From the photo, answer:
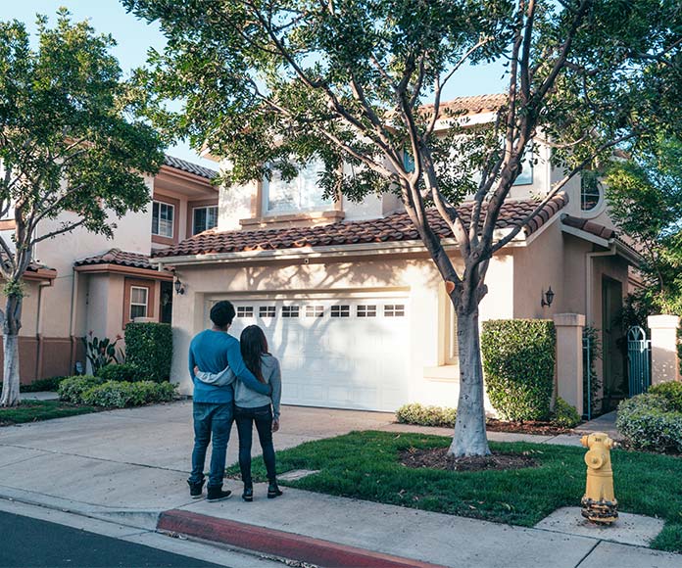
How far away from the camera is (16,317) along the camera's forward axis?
542 inches

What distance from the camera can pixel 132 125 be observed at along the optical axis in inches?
531

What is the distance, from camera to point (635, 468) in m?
7.92

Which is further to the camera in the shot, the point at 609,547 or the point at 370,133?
the point at 370,133

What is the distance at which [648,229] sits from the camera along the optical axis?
13.6 metres

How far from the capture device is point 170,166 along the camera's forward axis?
72.6 feet

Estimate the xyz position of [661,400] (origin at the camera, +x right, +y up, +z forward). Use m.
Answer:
(4.95, -1.79, 10.87)

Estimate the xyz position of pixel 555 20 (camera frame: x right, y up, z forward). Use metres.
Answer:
(2.78, 3.43, 9.14)

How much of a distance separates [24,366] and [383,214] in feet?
34.1

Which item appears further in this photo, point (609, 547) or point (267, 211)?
point (267, 211)

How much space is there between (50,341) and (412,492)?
15.1 meters

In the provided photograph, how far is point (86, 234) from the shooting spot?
20703 mm

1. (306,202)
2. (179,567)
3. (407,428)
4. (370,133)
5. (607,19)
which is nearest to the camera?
(179,567)

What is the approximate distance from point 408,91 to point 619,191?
5389mm

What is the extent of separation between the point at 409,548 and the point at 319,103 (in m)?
7.05

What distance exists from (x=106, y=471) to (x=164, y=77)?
17.3 feet

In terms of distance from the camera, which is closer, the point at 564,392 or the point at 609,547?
the point at 609,547

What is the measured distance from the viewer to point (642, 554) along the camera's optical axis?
5414 mm

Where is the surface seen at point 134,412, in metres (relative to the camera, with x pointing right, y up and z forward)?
(-3.89, -2.43, 13.27)

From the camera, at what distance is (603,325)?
627 inches

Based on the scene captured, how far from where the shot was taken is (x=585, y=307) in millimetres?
14711

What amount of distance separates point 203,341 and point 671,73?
6292 mm

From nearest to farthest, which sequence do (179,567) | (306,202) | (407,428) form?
(179,567) → (407,428) → (306,202)
